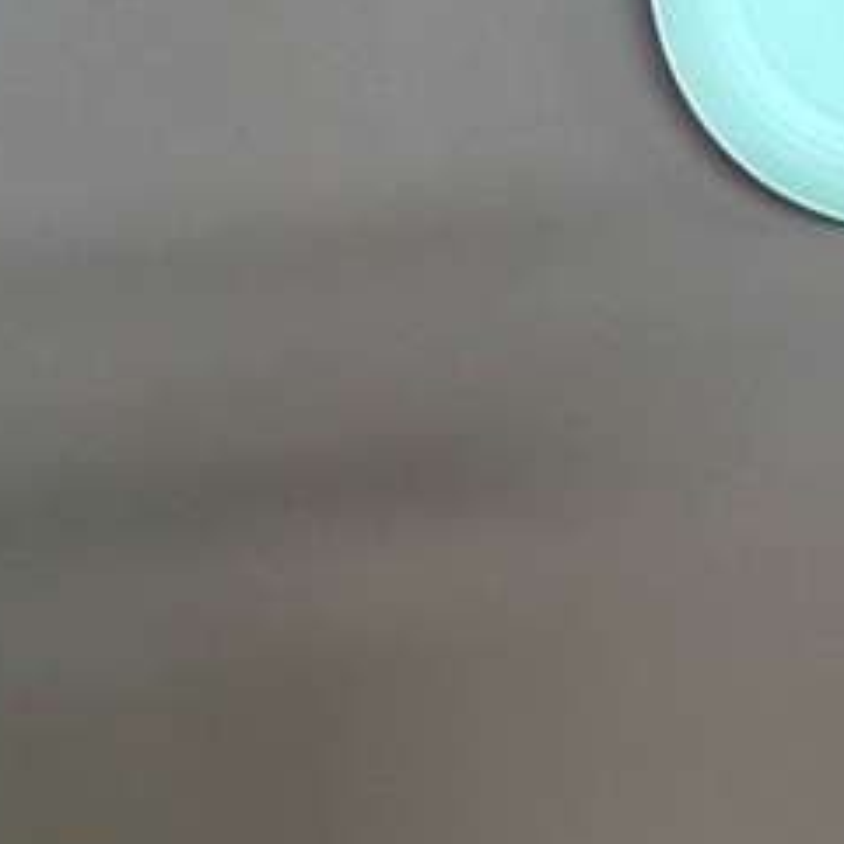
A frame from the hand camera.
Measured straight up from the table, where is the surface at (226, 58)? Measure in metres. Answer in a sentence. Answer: It's 0.00 m up.
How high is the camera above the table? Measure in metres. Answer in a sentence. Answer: It's 0.59 m up.
